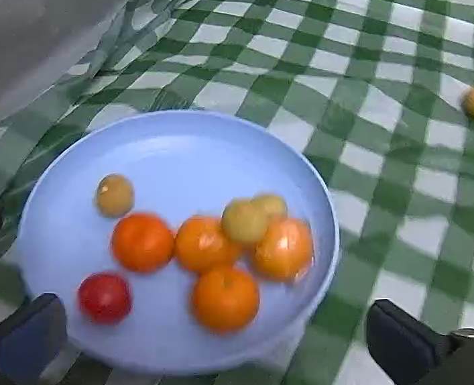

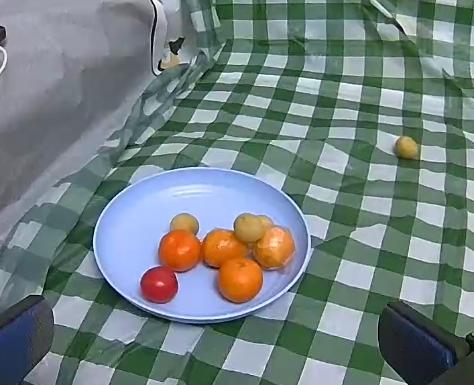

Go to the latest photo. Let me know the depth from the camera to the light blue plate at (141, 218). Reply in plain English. Looks like 489 millimetres.
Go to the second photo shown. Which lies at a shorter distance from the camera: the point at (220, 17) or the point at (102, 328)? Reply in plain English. The point at (102, 328) is closer.
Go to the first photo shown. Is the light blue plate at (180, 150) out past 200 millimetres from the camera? Yep
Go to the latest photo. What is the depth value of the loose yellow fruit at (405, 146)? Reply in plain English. Looks like 584 millimetres.
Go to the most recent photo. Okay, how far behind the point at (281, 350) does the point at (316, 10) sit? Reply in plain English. About 349 millimetres further away.
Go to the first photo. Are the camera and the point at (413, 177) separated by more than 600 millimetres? Nope
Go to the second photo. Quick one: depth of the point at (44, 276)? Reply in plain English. The camera is 413 millimetres from the point at (44, 276).
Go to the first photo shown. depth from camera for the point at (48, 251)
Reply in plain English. I'd estimate 298 millimetres.
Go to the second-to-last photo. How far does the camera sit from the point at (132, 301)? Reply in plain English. 288 millimetres, roughly.
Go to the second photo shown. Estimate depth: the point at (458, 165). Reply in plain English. I'd estimate 575 millimetres.
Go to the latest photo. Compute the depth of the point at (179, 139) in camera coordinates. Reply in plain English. That's 590 millimetres.
